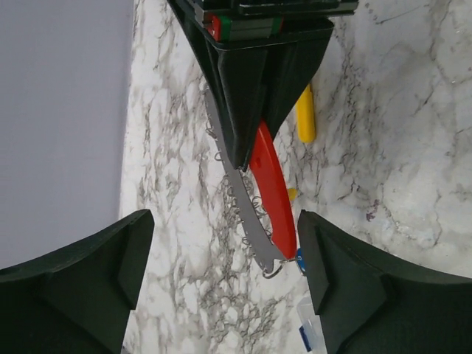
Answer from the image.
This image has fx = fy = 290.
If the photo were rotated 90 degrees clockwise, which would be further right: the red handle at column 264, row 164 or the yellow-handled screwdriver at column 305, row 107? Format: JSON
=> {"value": "the yellow-handled screwdriver"}
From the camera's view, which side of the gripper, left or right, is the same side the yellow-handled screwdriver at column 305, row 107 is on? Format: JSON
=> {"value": "right"}
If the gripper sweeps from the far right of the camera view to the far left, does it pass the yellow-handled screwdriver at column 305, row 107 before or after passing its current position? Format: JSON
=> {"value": "before"}
